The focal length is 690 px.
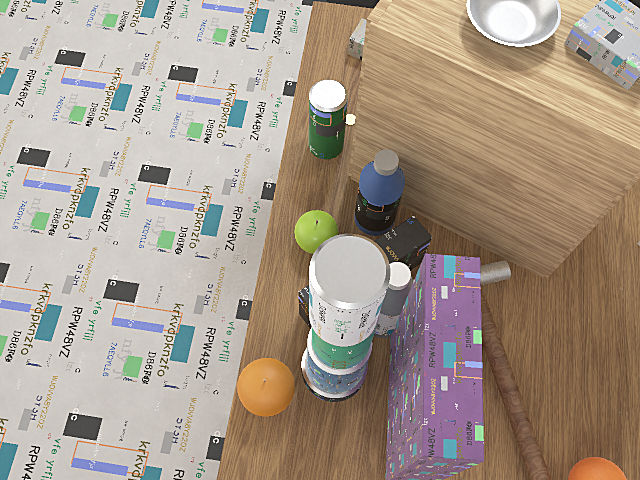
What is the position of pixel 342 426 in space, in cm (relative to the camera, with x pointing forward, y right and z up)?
(88.8, 2.9, -23.9)

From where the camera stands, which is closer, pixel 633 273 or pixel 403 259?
pixel 403 259

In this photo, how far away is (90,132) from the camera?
6.628 feet

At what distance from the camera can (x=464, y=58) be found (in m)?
0.71

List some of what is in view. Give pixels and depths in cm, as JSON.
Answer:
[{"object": "bottle", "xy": [379, 194], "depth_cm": 88.5}]

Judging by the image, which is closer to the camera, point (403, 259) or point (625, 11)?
point (625, 11)

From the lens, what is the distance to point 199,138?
6.623 feet

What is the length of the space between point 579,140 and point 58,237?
60.53 inches

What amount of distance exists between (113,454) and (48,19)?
4.485 feet

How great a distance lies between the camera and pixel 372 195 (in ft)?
2.92

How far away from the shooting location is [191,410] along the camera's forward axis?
1707 millimetres

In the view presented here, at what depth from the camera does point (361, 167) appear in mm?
986

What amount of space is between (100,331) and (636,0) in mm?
1460

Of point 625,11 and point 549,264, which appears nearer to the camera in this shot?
point 625,11

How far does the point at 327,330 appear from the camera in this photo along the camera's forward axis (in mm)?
617

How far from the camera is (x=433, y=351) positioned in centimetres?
62.3

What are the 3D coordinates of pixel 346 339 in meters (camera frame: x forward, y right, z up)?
(0.629, 0.024, -0.090)

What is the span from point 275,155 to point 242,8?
0.55 metres
